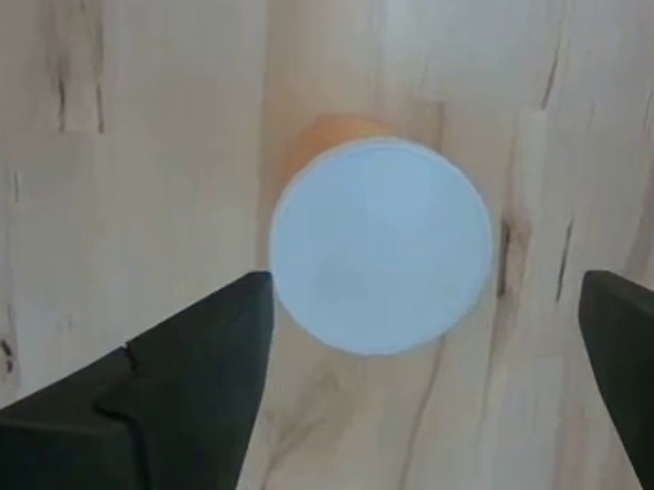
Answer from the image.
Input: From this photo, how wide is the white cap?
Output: 44mm
